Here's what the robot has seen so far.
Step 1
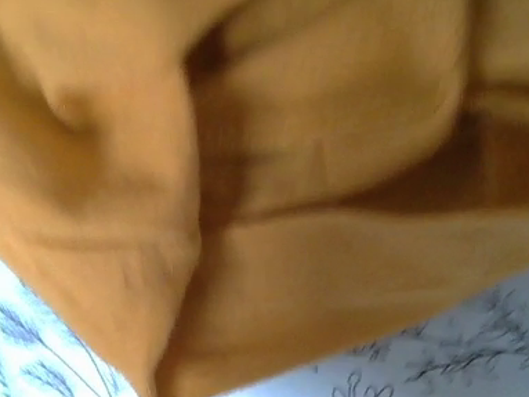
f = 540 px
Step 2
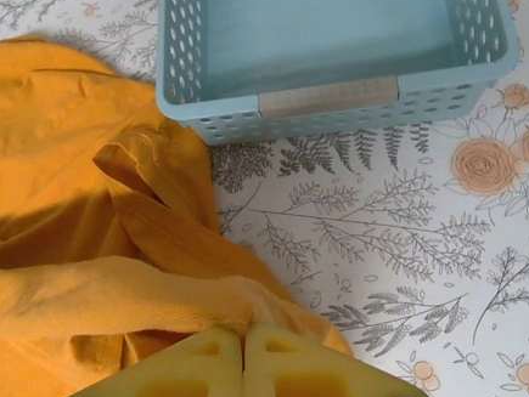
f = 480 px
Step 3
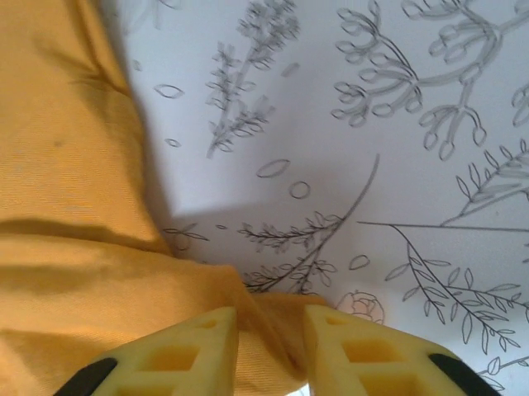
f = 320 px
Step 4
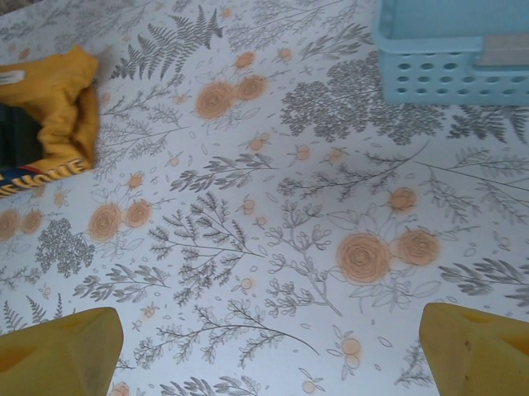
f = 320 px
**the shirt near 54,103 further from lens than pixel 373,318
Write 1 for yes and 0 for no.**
1

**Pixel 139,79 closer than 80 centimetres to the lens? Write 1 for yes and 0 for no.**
1

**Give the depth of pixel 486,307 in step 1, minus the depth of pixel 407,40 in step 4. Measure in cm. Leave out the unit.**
-8.0

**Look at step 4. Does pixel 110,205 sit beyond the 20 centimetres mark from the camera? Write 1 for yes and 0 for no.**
1

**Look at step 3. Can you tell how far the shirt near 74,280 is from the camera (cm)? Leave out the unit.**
12.0

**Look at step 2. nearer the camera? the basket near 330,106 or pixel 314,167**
basket near 330,106

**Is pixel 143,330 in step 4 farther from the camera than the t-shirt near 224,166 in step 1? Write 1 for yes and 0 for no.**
1

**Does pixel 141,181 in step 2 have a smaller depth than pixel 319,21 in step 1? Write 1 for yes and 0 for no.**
0

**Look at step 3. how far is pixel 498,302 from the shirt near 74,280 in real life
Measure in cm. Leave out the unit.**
14.4

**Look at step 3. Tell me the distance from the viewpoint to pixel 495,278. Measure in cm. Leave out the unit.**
9.6

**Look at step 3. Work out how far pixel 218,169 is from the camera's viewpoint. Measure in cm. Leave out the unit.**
11.1

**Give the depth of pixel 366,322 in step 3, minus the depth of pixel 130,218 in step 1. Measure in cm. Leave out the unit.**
-2.7

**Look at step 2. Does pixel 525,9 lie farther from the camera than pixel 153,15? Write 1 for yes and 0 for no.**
0

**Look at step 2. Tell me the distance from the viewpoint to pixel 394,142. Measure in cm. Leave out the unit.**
34.1

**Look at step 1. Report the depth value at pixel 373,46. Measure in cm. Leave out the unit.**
11.4

